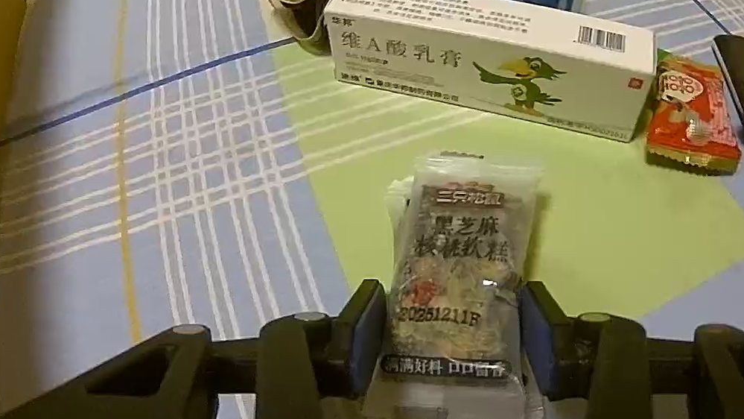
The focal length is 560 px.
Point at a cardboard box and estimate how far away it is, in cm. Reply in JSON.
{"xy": [579, 73], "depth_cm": 19.8}
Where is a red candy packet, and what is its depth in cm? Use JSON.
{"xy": [691, 130], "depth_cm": 20.4}
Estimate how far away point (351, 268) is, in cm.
18.1
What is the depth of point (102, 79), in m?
0.228
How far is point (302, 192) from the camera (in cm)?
19.8
